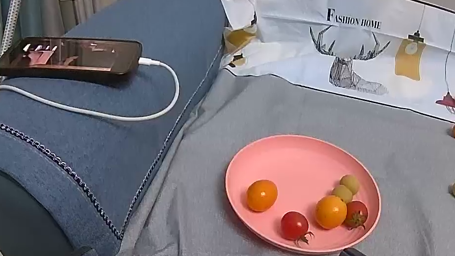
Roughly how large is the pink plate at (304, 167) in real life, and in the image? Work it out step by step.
True size ≈ 19.8 cm
Edges: (225, 175), (379, 213)
Size in the image = √((379 - 225)² + (213 - 175)²) = 159 px
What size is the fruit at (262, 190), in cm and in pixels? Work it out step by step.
True size ≈ 3.7 cm
Edges: (262, 180), (262, 211)
Size in the image = 211 - 180 = 31 px
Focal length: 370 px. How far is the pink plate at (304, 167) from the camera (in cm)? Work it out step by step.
Distance = focal length × true size / size in the image = 370 × 19.8 / 159 = 46.1 cm
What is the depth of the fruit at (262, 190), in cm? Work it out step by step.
Distance = focal length × true size / size in the image = 370 × 3.7 / 31 = 44.2 cm
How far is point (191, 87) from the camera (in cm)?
55.2
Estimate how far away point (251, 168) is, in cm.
48.0
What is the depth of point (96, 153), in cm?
31.9
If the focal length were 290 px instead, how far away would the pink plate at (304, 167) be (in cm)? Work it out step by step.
Distance = focal length × true size / size in the image = 290 × 19.8 / 159 = 36.1 cm
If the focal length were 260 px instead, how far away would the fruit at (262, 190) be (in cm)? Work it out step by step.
Distance = focal length × true size / size in the image = 260 × 3.7 / 31 = 31.0 cm
